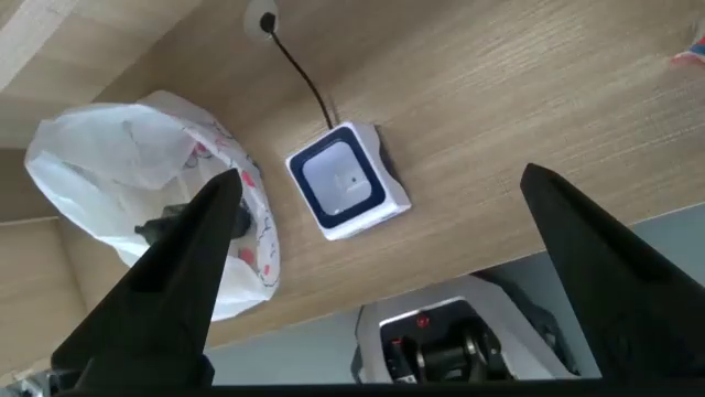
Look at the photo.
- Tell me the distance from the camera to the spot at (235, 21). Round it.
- About 50 cm from the camera.
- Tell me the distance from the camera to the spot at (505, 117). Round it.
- About 37 cm from the camera.
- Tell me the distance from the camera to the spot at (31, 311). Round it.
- About 64 cm from the camera.
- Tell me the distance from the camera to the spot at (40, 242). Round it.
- About 68 cm from the camera.
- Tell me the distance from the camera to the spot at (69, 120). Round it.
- About 45 cm from the camera.
